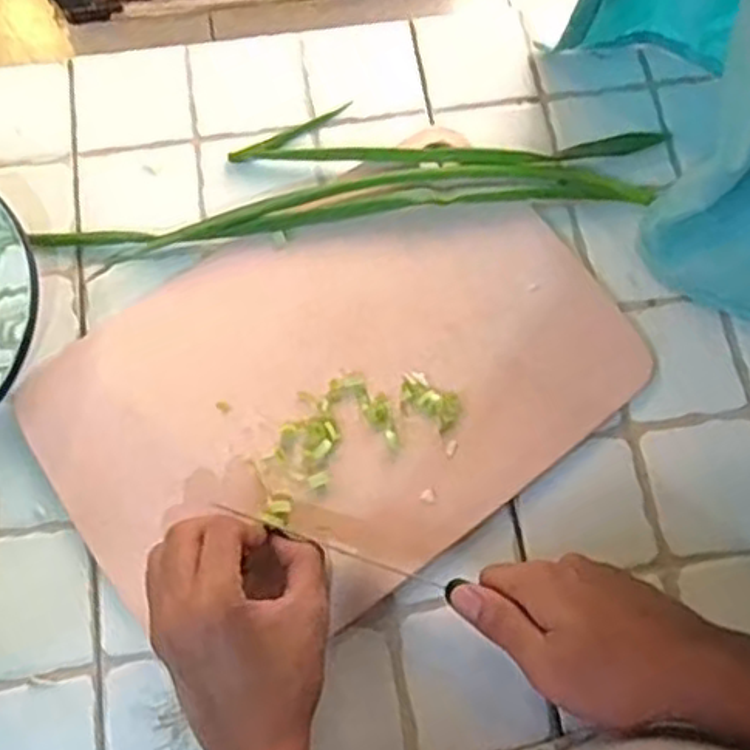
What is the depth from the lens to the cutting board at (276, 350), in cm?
55.0
